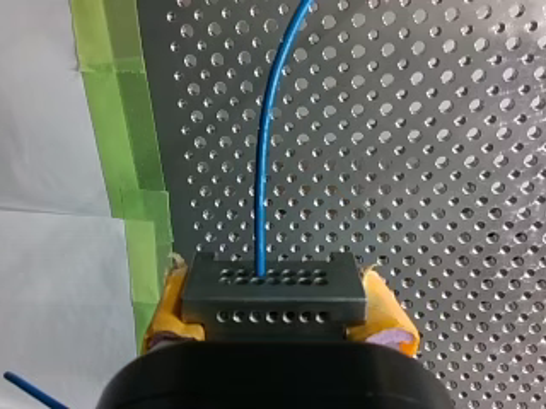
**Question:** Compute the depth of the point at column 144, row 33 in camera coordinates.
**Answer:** 14.6 inches

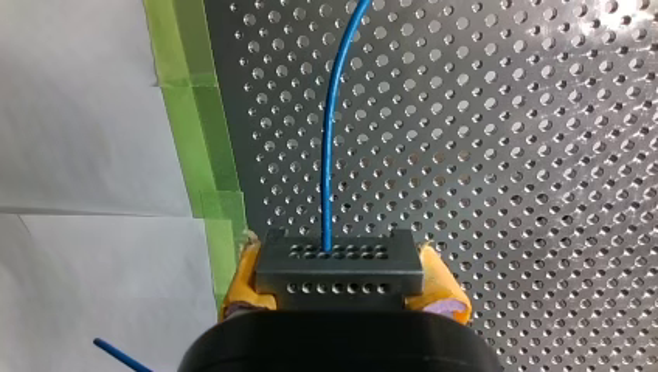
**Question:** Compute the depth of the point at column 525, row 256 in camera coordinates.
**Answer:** 15.9 inches

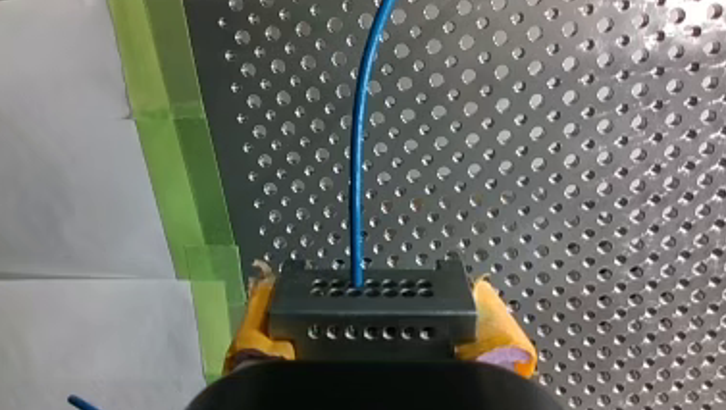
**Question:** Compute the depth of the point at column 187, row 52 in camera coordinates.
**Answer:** 15.0 inches

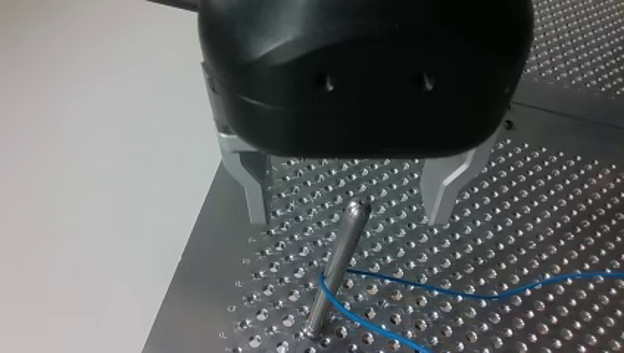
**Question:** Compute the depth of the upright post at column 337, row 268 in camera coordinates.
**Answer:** 9.7 inches

